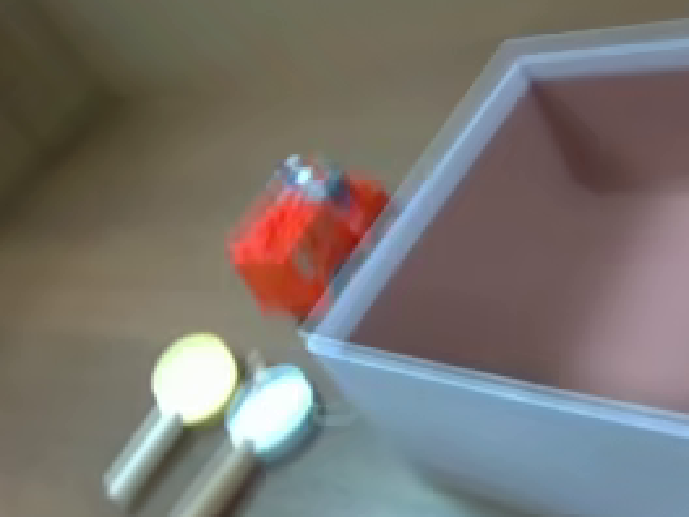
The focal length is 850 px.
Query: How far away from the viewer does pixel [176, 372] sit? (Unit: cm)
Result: 52.0 cm
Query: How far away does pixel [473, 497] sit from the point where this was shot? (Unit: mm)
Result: 361 mm
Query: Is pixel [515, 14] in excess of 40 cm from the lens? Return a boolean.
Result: true
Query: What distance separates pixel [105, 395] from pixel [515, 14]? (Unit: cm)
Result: 42.6 cm
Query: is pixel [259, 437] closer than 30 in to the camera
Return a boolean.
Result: true
